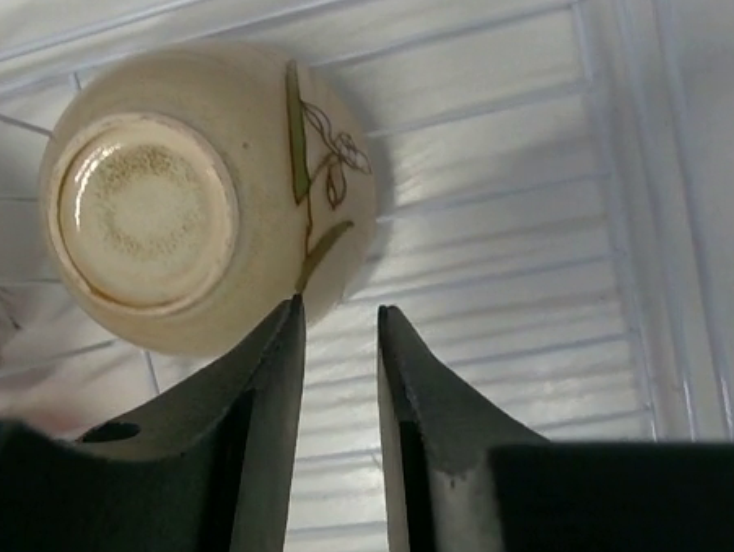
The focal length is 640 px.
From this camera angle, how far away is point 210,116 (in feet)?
0.544

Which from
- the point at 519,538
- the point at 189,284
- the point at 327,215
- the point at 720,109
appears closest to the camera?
the point at 519,538

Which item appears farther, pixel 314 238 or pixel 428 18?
pixel 428 18

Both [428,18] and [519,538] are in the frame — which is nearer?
[519,538]

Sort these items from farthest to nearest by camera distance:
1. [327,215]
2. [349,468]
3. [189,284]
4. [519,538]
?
[349,468] > [327,215] > [189,284] > [519,538]

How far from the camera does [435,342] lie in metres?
0.263

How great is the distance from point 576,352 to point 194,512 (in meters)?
0.214

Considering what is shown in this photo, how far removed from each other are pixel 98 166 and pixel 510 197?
0.489 feet

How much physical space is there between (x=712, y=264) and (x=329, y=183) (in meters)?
0.149

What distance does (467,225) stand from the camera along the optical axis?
251 mm

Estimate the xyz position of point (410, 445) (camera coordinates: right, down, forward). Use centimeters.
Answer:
(0.5, 1.9, 7.4)

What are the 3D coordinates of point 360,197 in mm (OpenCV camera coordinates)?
(-2, -26, 214)

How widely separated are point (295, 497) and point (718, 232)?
20.6cm

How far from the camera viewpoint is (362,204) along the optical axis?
21.5cm

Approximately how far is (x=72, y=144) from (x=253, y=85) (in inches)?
2.03

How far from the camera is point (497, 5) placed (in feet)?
0.762

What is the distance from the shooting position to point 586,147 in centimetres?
23.7

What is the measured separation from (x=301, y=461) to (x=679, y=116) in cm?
20.8

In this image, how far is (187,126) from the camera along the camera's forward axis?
0.532ft

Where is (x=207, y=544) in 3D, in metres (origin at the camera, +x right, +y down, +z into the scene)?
(-0.017, 0.029, 0.071)

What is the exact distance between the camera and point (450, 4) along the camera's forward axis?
0.235 metres

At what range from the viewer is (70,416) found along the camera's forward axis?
304 mm
